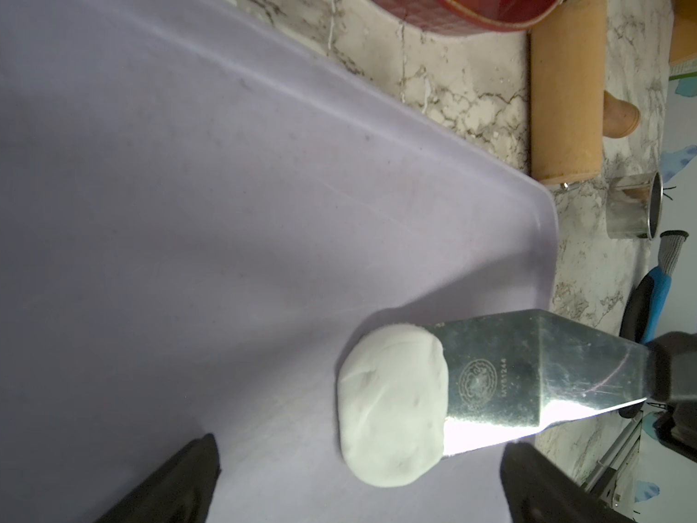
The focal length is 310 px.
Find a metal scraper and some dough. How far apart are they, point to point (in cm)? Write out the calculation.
Metal scraper: at (532, 372), depth: about 13.9 cm
Dough: at (389, 405), depth: about 12.6 cm
Difference across the image: about 6.6 cm
Depth difference = 13.9 - 12.6 = 1.3 cm
Total distance = sqrt(difference across the image^2 + depth difference^2) = sqrt(6.6^2 + 1.3^2) = 6.7 cm
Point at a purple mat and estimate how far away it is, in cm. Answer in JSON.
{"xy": [151, 214], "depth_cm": 8.4}
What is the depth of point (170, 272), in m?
0.09
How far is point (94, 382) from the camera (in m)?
0.08
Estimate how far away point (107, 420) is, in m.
0.08
